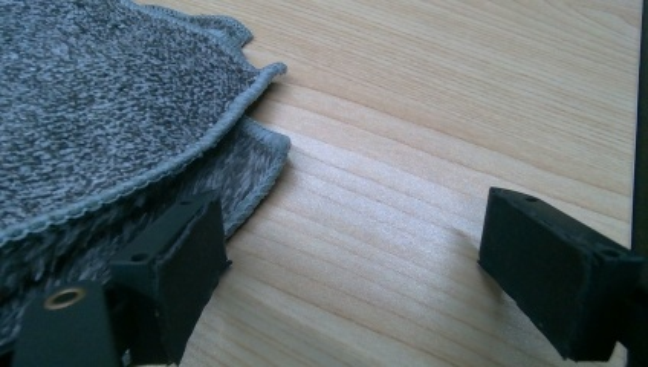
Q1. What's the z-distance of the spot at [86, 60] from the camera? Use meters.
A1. About 0.134 meters from the camera.

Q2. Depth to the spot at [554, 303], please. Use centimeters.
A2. Approximately 6.6 centimeters.

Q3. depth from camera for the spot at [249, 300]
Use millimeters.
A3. It's about 102 millimeters away.

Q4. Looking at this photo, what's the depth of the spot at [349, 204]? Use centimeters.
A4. The spot at [349, 204] sits about 11.6 centimeters away.

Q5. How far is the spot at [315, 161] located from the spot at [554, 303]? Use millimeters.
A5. Looks like 83 millimeters.

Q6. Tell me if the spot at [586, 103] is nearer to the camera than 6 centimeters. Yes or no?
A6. No

